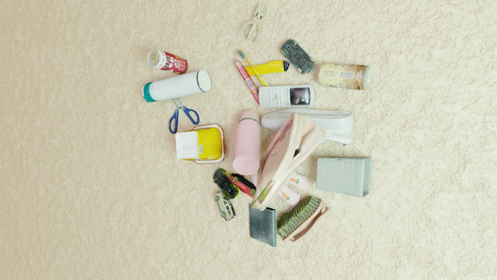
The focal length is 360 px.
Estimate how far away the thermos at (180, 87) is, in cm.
108.4
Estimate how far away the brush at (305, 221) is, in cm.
92.4
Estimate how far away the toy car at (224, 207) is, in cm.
103.5
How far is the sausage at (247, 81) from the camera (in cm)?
99.2
